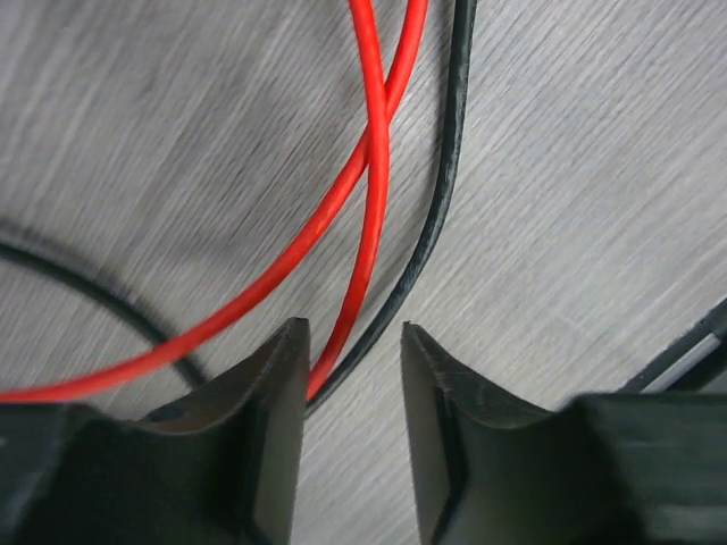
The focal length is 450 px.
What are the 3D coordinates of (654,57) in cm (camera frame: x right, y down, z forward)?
(10.2, -7.6, 15.5)

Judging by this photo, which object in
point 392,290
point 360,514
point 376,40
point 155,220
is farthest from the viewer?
point 360,514

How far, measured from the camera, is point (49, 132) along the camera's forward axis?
0.453ft

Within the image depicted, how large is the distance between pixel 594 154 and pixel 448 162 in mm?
60

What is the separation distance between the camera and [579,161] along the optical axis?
168mm

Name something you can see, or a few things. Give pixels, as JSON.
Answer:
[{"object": "red cable", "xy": [375, 170]}, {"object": "black cable", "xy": [437, 217]}]

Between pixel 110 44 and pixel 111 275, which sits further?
pixel 111 275

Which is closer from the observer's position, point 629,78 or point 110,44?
point 110,44

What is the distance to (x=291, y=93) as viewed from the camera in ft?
0.470

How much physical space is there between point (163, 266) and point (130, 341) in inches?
1.43

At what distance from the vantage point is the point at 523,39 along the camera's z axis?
146 mm

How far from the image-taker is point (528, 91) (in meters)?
0.154

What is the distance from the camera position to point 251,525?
0.237 feet

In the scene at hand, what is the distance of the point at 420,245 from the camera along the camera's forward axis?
0.554 feet

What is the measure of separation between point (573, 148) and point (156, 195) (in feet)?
0.495

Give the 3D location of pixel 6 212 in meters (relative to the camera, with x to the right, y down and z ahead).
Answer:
(-0.119, -0.021, 0.147)

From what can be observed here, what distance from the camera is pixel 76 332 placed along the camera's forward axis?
0.555 ft

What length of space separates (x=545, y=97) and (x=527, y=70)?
0.039 feet
